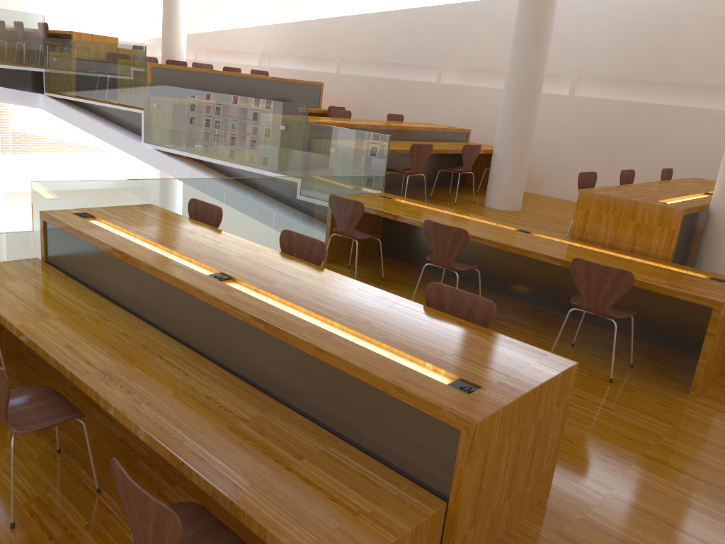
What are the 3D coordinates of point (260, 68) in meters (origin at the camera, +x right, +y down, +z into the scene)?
(-2.04, -4.06, 12.53)

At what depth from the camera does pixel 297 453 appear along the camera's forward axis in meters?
2.21

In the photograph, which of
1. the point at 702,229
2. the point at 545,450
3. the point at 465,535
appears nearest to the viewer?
the point at 465,535

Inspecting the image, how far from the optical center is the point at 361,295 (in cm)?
298

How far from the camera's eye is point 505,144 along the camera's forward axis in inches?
280

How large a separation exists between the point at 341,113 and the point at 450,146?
1.67m

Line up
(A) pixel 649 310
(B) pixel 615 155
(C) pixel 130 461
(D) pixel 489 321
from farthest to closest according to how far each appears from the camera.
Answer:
(B) pixel 615 155
(A) pixel 649 310
(C) pixel 130 461
(D) pixel 489 321

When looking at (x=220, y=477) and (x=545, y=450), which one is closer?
(x=220, y=477)

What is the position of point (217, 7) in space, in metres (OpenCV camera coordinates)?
(-3.07, -5.61, 13.33)

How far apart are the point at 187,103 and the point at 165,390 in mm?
5882

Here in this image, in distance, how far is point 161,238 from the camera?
11.8 ft

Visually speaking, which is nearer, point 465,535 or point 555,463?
point 465,535

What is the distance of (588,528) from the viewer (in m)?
2.45

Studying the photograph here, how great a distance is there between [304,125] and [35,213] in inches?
127

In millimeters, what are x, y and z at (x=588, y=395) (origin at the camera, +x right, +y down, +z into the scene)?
(1295, 709, 3605)

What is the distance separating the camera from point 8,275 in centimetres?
363

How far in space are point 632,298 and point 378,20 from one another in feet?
24.5

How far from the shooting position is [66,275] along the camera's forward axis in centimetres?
373

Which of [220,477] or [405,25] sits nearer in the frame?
[220,477]

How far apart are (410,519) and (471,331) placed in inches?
37.8

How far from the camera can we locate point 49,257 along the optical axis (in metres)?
3.92

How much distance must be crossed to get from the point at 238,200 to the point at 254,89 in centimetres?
498

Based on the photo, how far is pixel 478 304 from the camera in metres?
2.87
